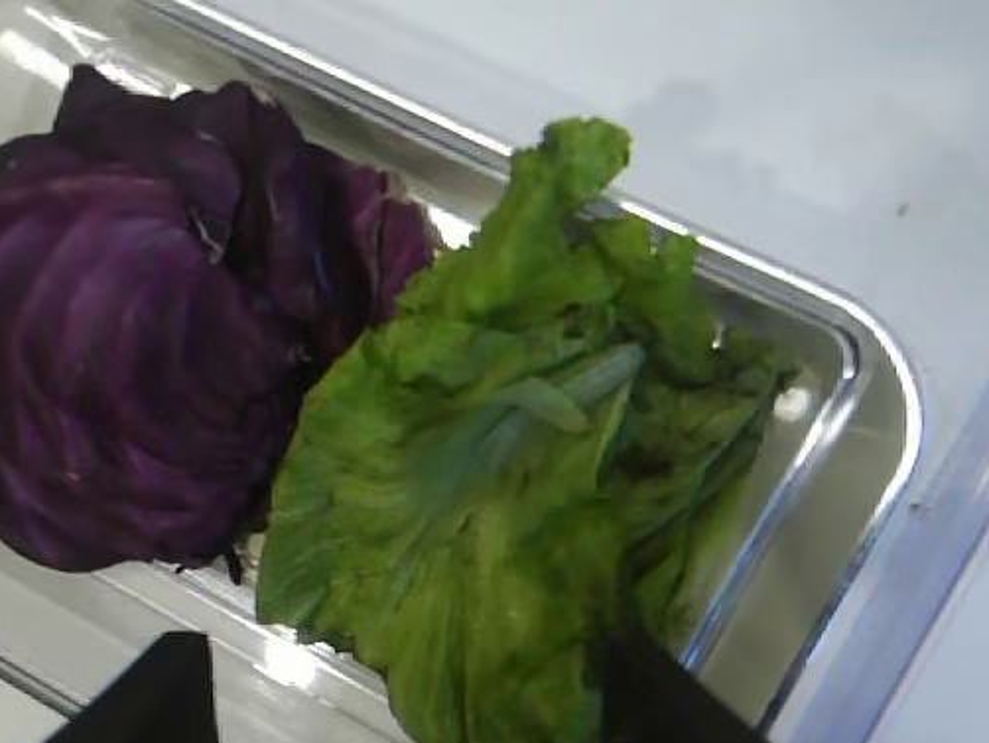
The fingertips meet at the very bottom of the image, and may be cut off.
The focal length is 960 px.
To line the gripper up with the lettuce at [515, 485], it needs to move 2.1 centimetres right.
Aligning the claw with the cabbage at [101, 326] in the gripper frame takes 6.2 centimetres left and 2.5 centimetres up.
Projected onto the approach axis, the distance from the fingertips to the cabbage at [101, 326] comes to 9.1 centimetres.
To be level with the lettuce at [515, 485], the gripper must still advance 7.5 centimetres.
